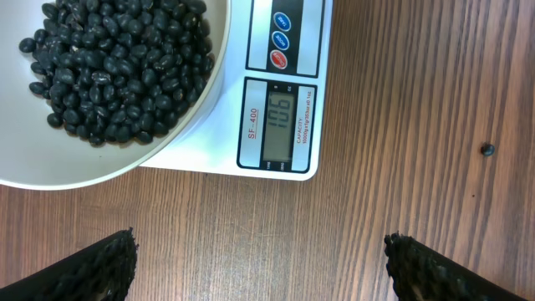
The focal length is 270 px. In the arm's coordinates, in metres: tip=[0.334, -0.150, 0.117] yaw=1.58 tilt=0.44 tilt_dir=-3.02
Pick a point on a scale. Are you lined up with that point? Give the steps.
Scale: pixel (255, 139)
Spot straight below the gripper: (275, 190)
Offset right in the picture ≈ -0.016 m
Offset up in the picture ≈ 0.041 m
Picture right, in the arm's axes = (cos(yaw), sin(yaw)) = (cos(1.58), sin(1.58)) = (-0.009, 1.000)
Picture up, in the arm's axes = (-sin(yaw), cos(yaw)) = (-1.000, -0.009)
Move = offset right × picture right + offset up × picture up = -0.016 × (-0.009, 1.000) + 0.041 × (-1.000, -0.009) = (-0.041, -0.016) m
Goal = tip + move = (0.334, -0.150) + (-0.041, -0.016) = (0.293, -0.166) m
Distance to move = √((-0.041)² + (-0.016)²) = 0.044 m
Lined up (within 0.02 m)? 0.044 ≥ 0.02, so no
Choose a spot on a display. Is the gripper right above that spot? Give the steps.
Display: pixel (277, 140)
Spot straight below the gripper: (275, 190)
Offset right in the picture ≈ 0.001 m
Offset up in the picture ≈ 0.040 m
Picture right, in the arm's axes = (cos(yaw), sin(yaw)) = (cos(1.58), sin(1.58)) = (-0.009, 1.000)
Picture up, in the arm's axes = (-sin(yaw), cos(yaw)) = (-1.000, -0.009)
Move = offset right × picture right + offset up × picture up = 0.001 × (-0.009, 1.000) + 0.040 × (-1.000, -0.009) = (-0.040, 0.001) m
Goal = tip + move = (0.334, -0.150) + (-0.040, 0.001) = (0.294, -0.149) m
Distance to move = √((-0.040)² + 0.001²) = 0.040 m
Lined up (within 0.02 m)? 0.040 ≥ 0.02, so no
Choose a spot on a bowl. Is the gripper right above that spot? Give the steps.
Bowl: pixel (51, 161)
Spot straight below the gripper: (275, 190)
Offset right in the picture ≈ -0.125 m
Offset up in the picture ≈ 0.025 m
Picture right, in the arm's axes = (cos(yaw), sin(yaw)) = (cos(1.58), sin(1.58)) = (-0.009, 1.000)
Picture up, in the arm's axes = (-sin(yaw), cos(yaw)) = (-1.000, -0.009)
Move = offset right × picture right + offset up × picture up = -0.125 × (-0.009, 1.000) + 0.025 × (-1.000, -0.009) = (-0.024, -0.125) m
Goal = tip + move = (0.334, -0.150) + (-0.024, -0.125) = (0.310, -0.275) m
Distance to move = √((-0.024)² + (-0.125)²) = 0.127 m
Lined up (within 0.02 m)? 0.127 ≥ 0.02, so no
